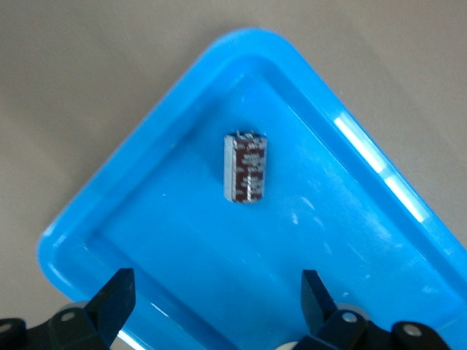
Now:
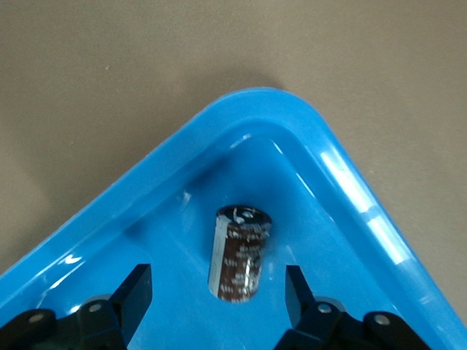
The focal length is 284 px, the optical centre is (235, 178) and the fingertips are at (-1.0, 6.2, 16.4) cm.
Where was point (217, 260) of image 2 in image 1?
[228, 171]
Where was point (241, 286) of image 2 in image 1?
[249, 188]
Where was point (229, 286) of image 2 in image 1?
[239, 189]
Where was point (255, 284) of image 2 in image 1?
[259, 187]
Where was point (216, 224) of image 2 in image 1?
[224, 144]
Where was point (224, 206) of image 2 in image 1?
[228, 133]
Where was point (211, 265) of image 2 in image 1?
[224, 176]
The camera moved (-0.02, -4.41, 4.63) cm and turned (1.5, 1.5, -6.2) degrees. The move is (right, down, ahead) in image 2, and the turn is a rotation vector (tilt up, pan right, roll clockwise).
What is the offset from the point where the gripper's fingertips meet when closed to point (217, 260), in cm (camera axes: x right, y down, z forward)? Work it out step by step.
In image 1: (228, 171)
Lens distortion: small
Without the rotation = (228, 171) rotated by (-1.5, -1.5, 6.2) degrees = (221, 177)
Disparity in y = 177 - 260 = -83 px
Pixels from centre = 177 - 178 = -1 px
Depth = (focal length * move down - pixels from centre * move ahead) / disparity = (284 * (-4.41) - (-1) * 4.63) / (-83) = (-1252.44 - (-4.63)) / (-83) = -1247.81 / (-83) = 15.0 cm
Right of the camera = (x - centre x) * depth / focal length = (217 - 235) * 15.0 / 284 = -1.0 cm
Down from the camera = (y - centre y) * depth / focal length = (260 - 178) * 15.0 / 284 = 4.3 cm
Offset = (right, down, depth) - fingertips = (-1.0, 4.3, 15.0) - (-1.0, 6.2, 16.4) = (0.0, -1.9, -1.4) cm
Is that point where the fingertips would close? no
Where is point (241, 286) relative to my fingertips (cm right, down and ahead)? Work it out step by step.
In image 1: (249, 188)
Lens distortion: small
Without the rotation = (249, 188) rotated by (-1.5, -1.5, 6.2) degrees = (240, 196)
Disparity in y = 196 - 286 = -90 px
Pixels from centre = 196 - 178 = 18 px
Depth = (focal length * move down - pixels from centre * move ahead) / disparity = (284 * (-4.41) - 18 * 4.63) / (-90) = (-1252.44 - 83.34) / (-90) = -1335.78 / (-90) = 14.8 cm
Right of the camera = (x - centre x) * depth / focal length = (241 - 235) * 14.8 / 284 = 0.3 cm
Down from the camera = (y - centre y) * depth / focal length = (286 - 178) * 14.8 / 284 = 5.6 cm
Offset = (right, down, depth) - fingertips = (0.3, 5.6, 14.8) - (-1.0, 6.2, 16.4) = (1.3, -0.6, -1.6) cm
Is that point where the fingertips would close? yes
